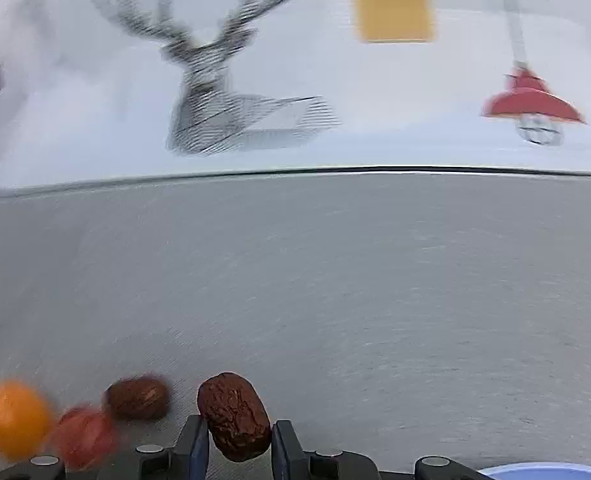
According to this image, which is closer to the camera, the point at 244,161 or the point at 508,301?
the point at 508,301

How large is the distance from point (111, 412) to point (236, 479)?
67mm

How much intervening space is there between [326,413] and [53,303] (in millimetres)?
180

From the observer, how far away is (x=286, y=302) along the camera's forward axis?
0.817 ft

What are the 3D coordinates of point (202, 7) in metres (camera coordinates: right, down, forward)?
(-0.075, -0.207, 0.384)

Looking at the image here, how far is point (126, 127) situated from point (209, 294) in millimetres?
197

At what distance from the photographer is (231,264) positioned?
10.73 inches

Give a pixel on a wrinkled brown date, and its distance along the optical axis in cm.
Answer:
[233,415], 13.7 cm

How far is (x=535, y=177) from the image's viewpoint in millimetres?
293

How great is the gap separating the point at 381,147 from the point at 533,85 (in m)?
0.143

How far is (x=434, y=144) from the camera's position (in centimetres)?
32.4

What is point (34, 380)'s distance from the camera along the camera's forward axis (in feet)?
0.755

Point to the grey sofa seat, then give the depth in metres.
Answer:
(438, 305), 0.236 metres

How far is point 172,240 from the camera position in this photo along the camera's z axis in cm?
29.2

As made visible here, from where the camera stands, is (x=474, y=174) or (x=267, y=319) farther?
(x=474, y=174)

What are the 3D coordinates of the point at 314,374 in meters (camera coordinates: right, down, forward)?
(0.010, 0.062, 0.218)

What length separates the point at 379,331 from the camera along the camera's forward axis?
23.0cm

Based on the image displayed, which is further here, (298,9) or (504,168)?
(298,9)

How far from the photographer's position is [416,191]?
0.970ft
